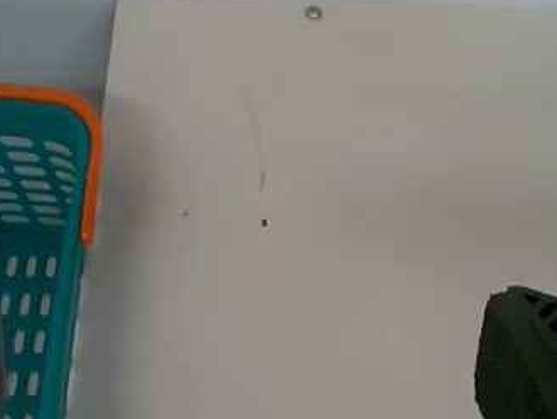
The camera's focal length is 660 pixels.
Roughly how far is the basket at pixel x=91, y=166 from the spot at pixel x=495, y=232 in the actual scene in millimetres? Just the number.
298
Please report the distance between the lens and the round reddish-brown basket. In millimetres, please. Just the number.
No round reddish-brown basket in view
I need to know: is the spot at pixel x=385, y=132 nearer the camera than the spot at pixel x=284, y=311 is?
No
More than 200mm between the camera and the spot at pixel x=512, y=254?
Yes
